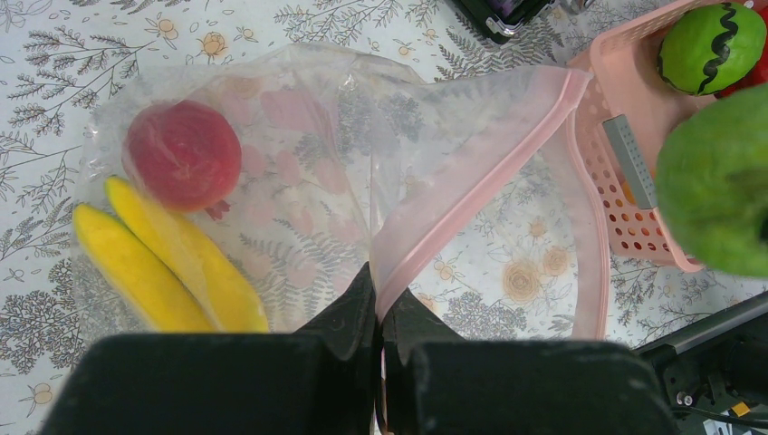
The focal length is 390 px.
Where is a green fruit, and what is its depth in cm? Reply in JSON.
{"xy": [713, 156], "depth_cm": 13.3}
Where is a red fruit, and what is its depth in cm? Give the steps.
Location: (182, 154)
Edges: (166, 207), (199, 103)
Apparent size = √((199 - 166)² + (207 - 103)²) = 109 px
Physical size ≈ 7.3 cm
Depth = focal length · physical size / apparent size = 390 · 7.3 / 109 = 26.1 cm
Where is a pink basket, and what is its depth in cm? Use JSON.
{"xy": [628, 91], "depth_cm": 40.7}
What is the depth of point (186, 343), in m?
0.034
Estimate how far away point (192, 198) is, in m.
0.260
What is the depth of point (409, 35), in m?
0.361
